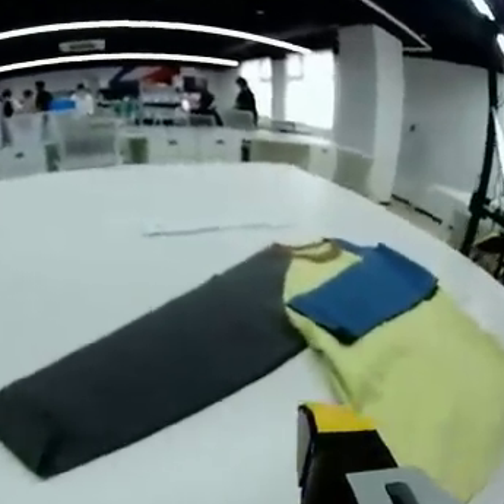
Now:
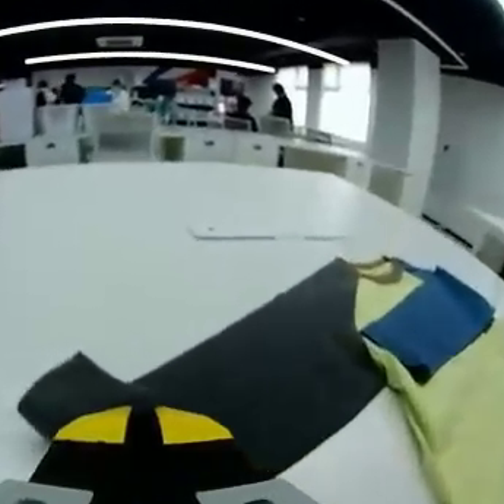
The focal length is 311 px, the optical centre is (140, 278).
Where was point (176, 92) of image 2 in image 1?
[140, 92]
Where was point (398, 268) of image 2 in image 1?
[337, 247]
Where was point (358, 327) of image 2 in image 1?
[285, 300]
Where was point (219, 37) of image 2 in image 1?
[181, 35]
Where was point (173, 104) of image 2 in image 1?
[139, 104]
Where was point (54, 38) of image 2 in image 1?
[18, 46]
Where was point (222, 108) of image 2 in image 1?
[187, 105]
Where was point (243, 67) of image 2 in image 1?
[206, 63]
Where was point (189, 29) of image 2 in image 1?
[150, 29]
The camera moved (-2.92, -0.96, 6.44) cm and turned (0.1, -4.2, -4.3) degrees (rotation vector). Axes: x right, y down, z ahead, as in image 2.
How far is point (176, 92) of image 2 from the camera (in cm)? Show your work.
Same point in image 1: (140, 92)
Lens distortion: too large to triangulate
Depth ~ 535.0 cm
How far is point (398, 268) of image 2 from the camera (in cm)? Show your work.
Same point in image 1: (337, 247)
Lens distortion: too large to triangulate
Depth ~ 34.9 cm
